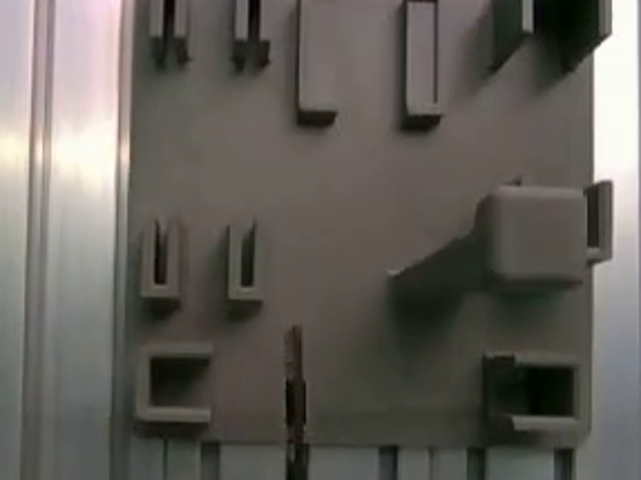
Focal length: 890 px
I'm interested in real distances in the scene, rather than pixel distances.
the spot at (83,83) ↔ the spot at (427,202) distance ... 16.2 centimeters
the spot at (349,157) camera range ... 40.2 centimeters
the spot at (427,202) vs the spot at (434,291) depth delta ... 5.5 centimeters
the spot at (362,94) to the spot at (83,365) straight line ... 17.2 centimeters
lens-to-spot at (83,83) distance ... 40.0 centimeters
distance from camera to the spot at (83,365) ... 37.8 centimeters
